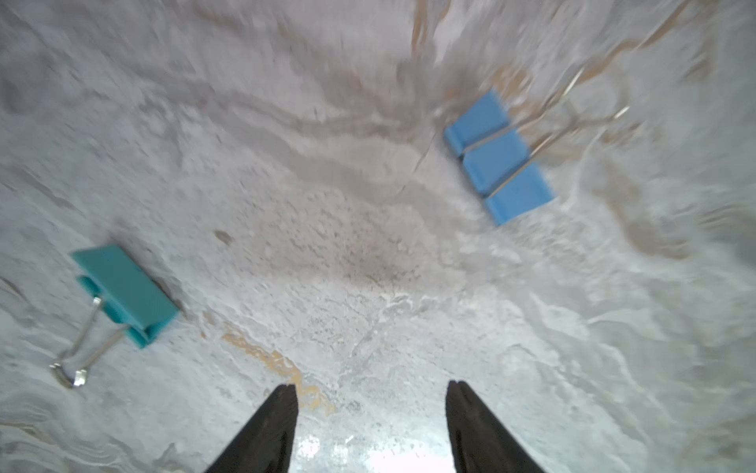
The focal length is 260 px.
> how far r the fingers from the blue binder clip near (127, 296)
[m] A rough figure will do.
0.13 m
